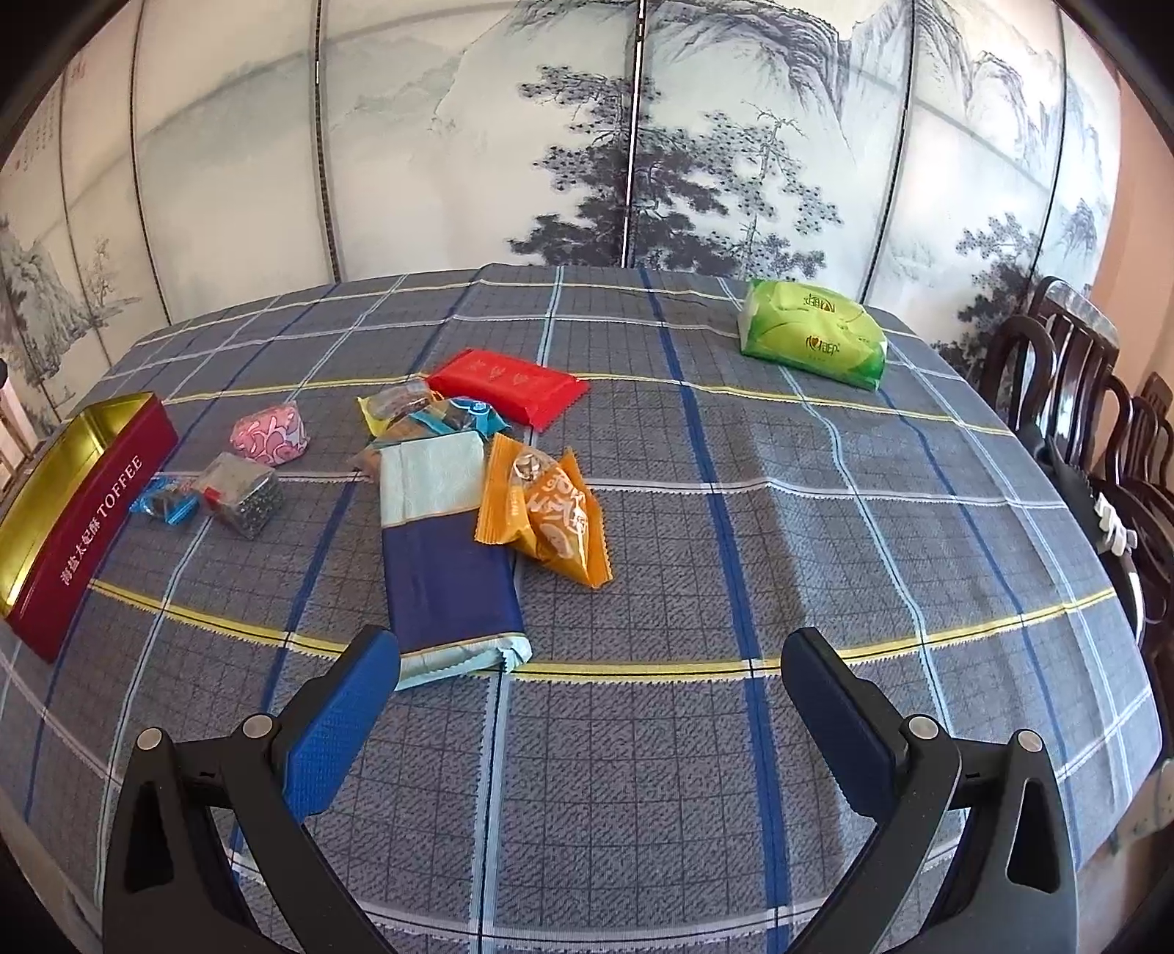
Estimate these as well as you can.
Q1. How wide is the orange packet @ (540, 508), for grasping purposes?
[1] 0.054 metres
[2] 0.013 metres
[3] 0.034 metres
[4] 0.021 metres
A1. 1

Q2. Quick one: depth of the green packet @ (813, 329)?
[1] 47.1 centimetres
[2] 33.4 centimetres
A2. 2

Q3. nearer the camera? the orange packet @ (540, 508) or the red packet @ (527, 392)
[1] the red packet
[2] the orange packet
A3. 2

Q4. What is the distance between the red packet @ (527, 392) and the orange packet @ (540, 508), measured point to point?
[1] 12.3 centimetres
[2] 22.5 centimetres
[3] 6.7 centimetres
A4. 1

